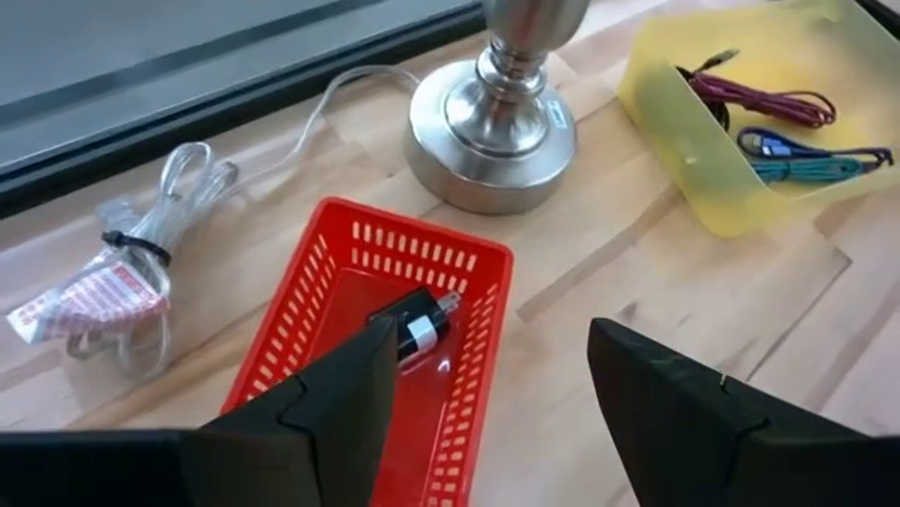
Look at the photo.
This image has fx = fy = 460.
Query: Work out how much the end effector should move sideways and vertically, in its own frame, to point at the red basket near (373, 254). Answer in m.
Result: left: 0.058 and down: 0.034
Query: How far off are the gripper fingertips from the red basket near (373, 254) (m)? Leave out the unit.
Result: 0.169
